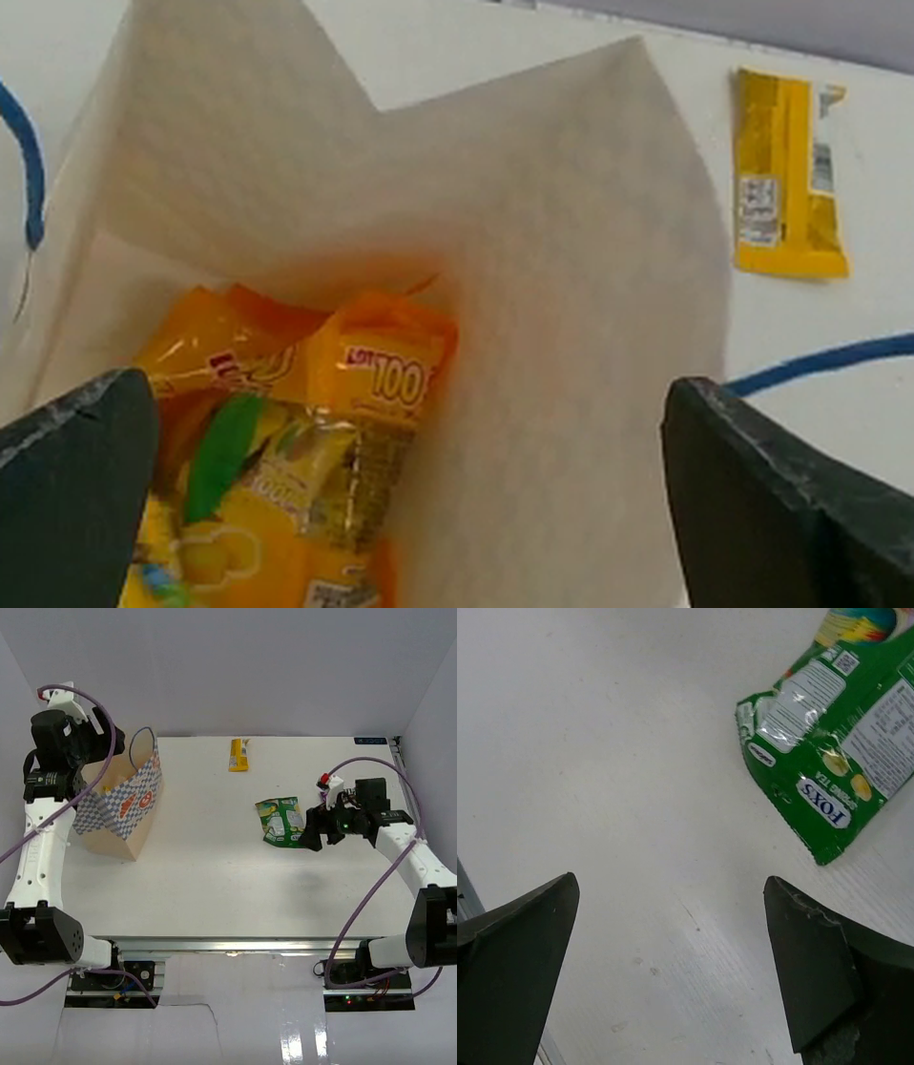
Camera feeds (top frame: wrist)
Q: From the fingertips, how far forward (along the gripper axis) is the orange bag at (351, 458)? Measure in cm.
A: 10.8
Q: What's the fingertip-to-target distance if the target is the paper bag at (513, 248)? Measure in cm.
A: 19.9
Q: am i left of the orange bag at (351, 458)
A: No
